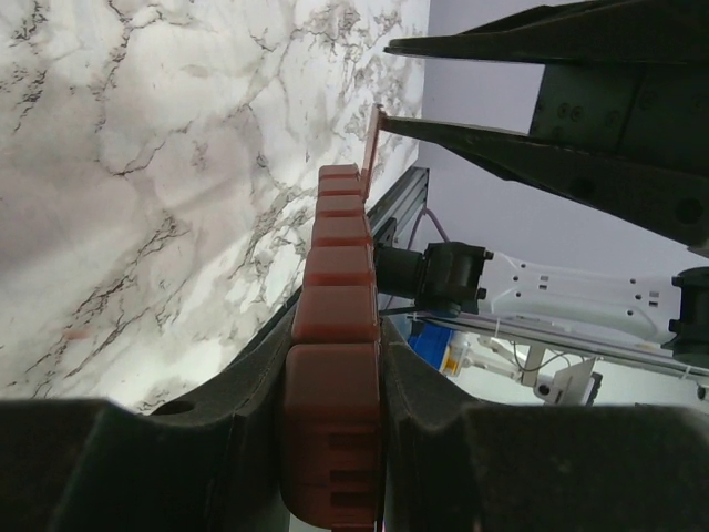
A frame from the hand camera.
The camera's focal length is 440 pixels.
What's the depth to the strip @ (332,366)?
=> ~93mm
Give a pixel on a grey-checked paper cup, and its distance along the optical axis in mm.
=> This image doesn't seem to have a grey-checked paper cup in it.
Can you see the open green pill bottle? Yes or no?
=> No
